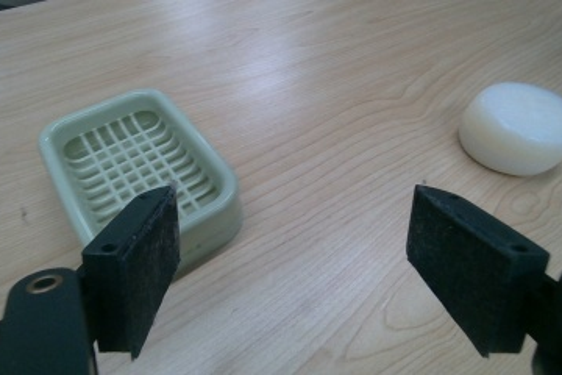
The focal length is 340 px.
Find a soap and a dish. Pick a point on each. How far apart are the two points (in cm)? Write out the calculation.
Soap: at (522, 127), depth ≈ 20.8 cm
Dish: at (138, 168), depth ≈ 21.0 cm
Difference across the image ≈ 23.9 cm
Depth difference = 21.0 - 20.8 = 0.2 cm
Total distance = √(difference across the image² + depth difference²) = √(23.9² + 0.2²) = 23.9 cm
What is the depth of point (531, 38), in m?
0.340
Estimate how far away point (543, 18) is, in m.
0.366
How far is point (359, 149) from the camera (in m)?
0.244
